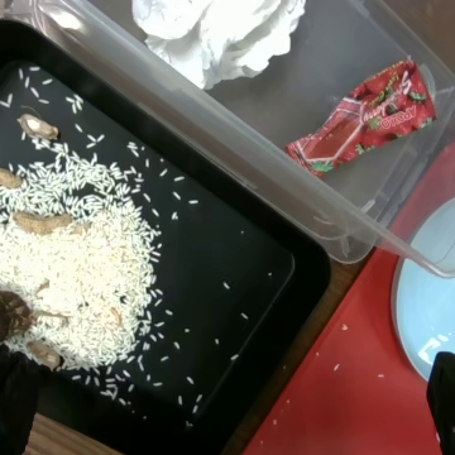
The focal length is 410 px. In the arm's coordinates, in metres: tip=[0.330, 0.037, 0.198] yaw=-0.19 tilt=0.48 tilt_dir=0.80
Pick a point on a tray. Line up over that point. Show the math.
Tray: at (234, 245)
Spot straight below the gripper: (152, 258)
Offset right in the picture ≈ 0.061 m
Offset up in the picture ≈ 0.009 m
Picture right, in the arm's axes = (cos(yaw), sin(yaw)) = (cos(-0.19), sin(-0.19)) = (0.982, -0.189)
Picture up, in the arm's axes = (-sin(yaw), cos(yaw)) = (0.189, 0.982)
Move = offset right * picture right + offset up * picture up = 0.061 * (0.982, -0.189) + 0.009 * (0.189, 0.982) = (0.062, -0.003) m
Goal = tip + move = (0.330, 0.037) + (0.062, -0.003) = (0.392, 0.034) m
Distance to move = sqrt(0.062^2 + (-0.003)^2) = 0.062 m
Already lined up (within 0.02 m)? 0.062 >= 0.02, so no
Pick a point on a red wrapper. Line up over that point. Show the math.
Red wrapper: at (386, 111)
Spot straight below the gripper: (152, 258)
Offset right in the picture ≈ 0.178 m
Offset up in the picture ≈ 0.114 m
Picture right, in the arm's axes = (cos(yaw), sin(yaw)) = (cos(-0.19), sin(-0.19)) = (0.982, -0.189)
Picture up, in the arm's axes = (-sin(yaw), cos(yaw)) = (0.189, 0.982)
Move = offset right * picture right + offset up * picture up = 0.178 * (0.982, -0.189) + 0.114 * (0.189, 0.982) = (0.196, 0.078) m
Goal = tip + move = (0.330, 0.037) + (0.196, 0.078) = (0.526, 0.115) m
Distance to move = sqrt(0.196^2 + 0.078^2) = 0.211 m
Already lined up (within 0.02 m)? 0.211 >= 0.02, so no
